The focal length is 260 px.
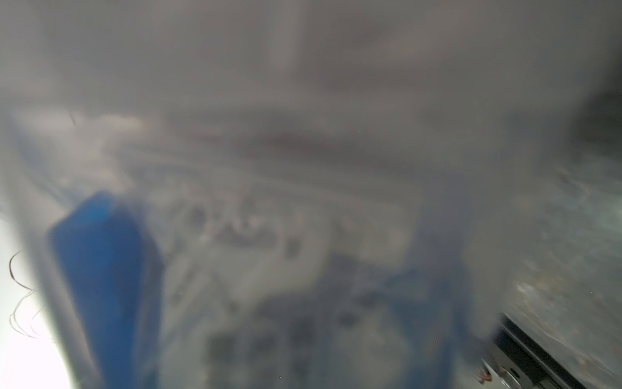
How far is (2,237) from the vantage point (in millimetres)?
332

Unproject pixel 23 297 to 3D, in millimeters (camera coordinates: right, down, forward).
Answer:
(-488, 163, 390)

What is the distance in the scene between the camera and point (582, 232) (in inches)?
3.66

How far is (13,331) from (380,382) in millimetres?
678

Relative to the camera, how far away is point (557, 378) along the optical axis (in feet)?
0.566

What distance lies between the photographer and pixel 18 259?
1.175ft

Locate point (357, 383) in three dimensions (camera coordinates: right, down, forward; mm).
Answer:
(20, 79, 122)

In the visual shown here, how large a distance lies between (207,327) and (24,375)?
0.715 m

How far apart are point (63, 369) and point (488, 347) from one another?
79.3 cm

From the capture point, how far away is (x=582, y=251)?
98 millimetres

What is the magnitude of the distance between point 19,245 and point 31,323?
17.6 cm

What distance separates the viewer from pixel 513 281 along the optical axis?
147 millimetres

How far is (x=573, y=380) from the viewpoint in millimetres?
163

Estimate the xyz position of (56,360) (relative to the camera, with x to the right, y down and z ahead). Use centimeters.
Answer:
(-54.4, 33.0, 49.8)

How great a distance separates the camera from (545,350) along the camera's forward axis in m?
0.167

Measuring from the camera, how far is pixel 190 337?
0.115 metres
